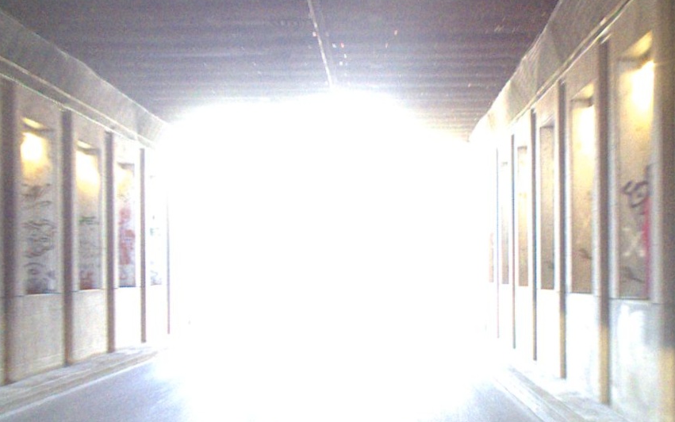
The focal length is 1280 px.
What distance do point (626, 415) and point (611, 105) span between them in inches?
131

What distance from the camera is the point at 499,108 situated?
82.1 ft

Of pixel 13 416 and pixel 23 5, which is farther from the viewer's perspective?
pixel 23 5

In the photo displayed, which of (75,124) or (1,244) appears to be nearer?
(1,244)

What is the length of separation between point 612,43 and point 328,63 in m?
7.06

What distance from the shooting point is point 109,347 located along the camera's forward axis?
74.5ft

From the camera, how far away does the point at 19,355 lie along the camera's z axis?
17222 millimetres

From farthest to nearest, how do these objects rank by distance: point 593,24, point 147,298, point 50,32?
point 147,298 > point 50,32 > point 593,24

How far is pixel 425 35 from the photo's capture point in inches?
698

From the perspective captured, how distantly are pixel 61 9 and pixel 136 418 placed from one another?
638 centimetres

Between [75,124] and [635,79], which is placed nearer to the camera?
[635,79]

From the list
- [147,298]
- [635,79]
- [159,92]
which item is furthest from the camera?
[147,298]

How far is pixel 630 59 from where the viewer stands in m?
12.7

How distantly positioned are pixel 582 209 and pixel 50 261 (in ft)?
26.6

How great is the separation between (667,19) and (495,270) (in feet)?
58.4

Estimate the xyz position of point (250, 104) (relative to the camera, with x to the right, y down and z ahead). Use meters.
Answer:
(-1.73, -2.02, 25.70)

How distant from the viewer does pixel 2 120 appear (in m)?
16.6

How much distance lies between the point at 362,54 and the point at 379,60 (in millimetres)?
421

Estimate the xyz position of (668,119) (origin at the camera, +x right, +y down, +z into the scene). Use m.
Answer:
(2.83, -0.75, 10.85)

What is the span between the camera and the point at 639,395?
11.8 metres

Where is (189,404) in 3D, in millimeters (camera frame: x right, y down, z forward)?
(-1701, 2121, 14801)

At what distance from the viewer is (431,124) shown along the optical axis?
1149 inches

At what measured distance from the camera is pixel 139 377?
1879 centimetres
